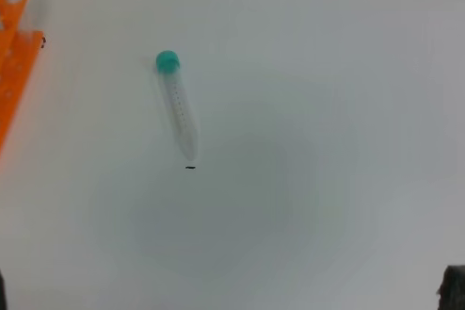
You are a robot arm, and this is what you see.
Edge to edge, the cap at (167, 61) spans 2.2 centimetres.
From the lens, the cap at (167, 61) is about 52.2 centimetres away.
